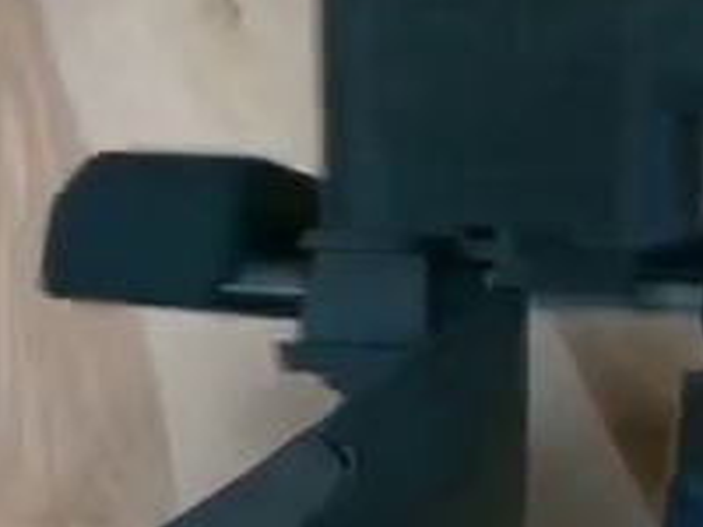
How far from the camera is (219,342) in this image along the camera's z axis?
279 mm

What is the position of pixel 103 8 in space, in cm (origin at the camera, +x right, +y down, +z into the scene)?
(-7.5, -8.0, 36.9)

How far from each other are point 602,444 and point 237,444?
7.9cm

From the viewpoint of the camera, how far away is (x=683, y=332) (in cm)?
24.6

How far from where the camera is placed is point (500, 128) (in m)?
0.146

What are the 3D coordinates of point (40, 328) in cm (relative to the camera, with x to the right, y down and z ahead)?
(-7.2, 1.4, 29.5)

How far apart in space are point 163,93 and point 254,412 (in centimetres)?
11.4

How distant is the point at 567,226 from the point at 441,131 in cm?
2.1

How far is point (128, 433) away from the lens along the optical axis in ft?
0.884

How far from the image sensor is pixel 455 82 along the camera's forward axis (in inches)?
5.77

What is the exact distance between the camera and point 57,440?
27.3 cm

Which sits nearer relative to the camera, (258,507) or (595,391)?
(258,507)

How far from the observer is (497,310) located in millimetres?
99

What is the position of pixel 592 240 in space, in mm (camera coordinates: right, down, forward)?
(31, -3, 145)

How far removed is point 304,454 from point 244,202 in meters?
0.145

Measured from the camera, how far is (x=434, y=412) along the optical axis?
0.261 ft

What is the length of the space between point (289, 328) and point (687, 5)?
16.0cm

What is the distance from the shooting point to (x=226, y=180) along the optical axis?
21.7 cm

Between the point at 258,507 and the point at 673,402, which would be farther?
the point at 673,402

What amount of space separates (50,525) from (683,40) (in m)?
0.180
